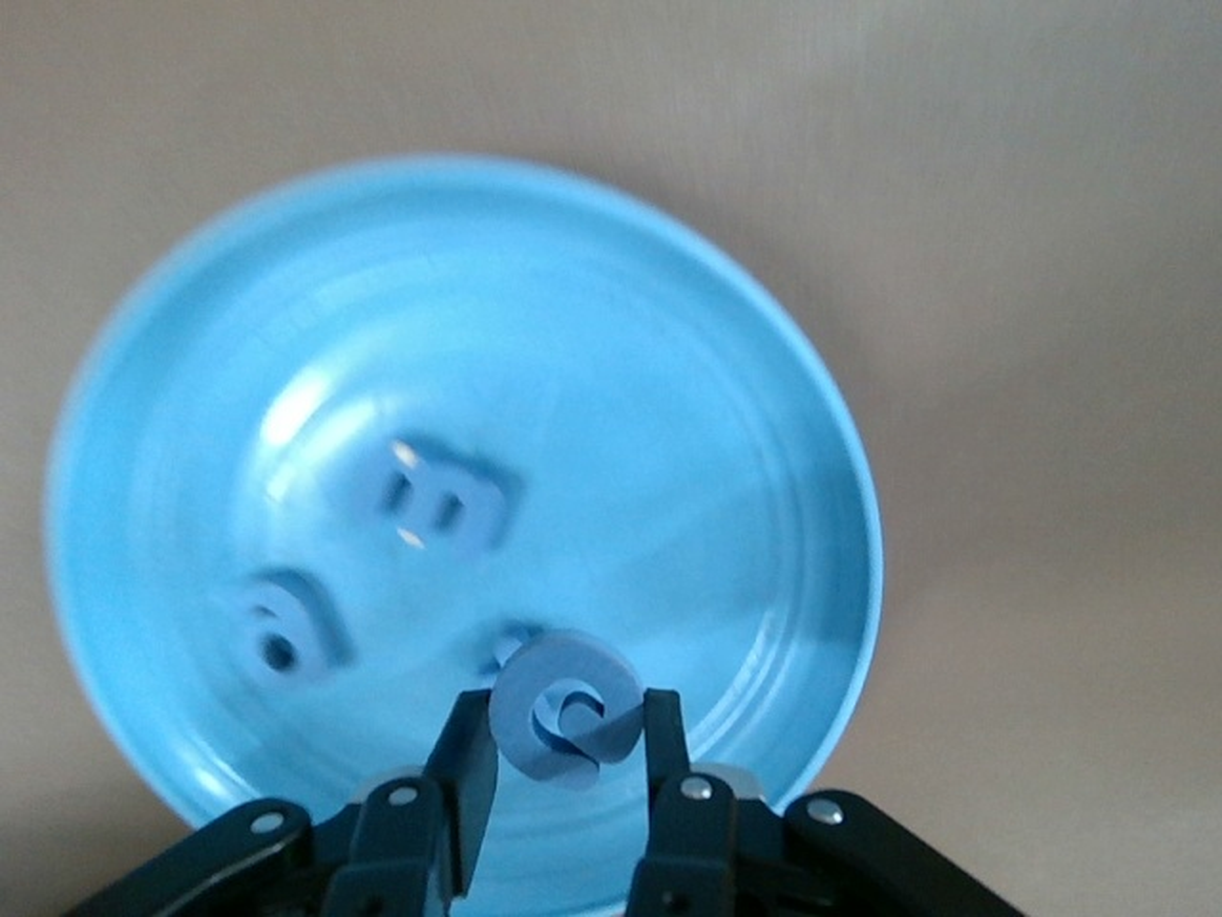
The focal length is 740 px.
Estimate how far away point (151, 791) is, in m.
0.223
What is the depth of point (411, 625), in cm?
20.1
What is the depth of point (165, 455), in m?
0.184
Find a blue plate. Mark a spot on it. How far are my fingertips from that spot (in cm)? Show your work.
Where the fingertips would meet: pixel (566, 730), depth: about 16.4 cm
Blue plate: pixel (804, 442), depth: about 17.7 cm
Forward = object depth - fingertip depth = 17.7 - 16.4 = 1.3 cm
Right of the fingertips: about 5.6 cm
Down from the fingertips: about -6.4 cm
Straight-line distance = sqrt(forward^2 + right^2 + down^2) = sqrt(1.3^2 + 5.6^2 + (-6.4)^2) = 8.6 cm
